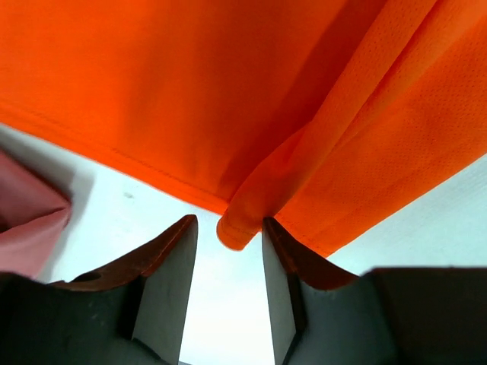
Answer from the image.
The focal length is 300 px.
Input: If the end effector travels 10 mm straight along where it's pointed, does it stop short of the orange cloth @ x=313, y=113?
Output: Yes
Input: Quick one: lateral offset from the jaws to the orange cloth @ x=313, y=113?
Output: Right 3.8 cm
